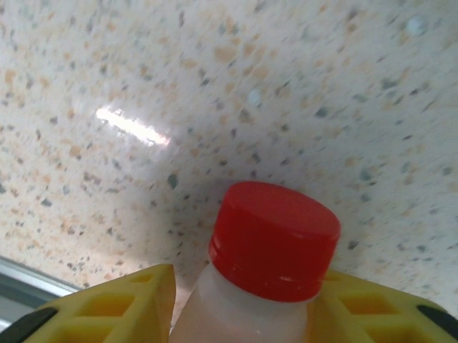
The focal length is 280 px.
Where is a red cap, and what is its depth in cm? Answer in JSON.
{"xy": [275, 236], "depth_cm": 6.2}
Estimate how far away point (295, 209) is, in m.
0.072
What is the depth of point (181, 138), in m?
0.083
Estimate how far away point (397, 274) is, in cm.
9.4
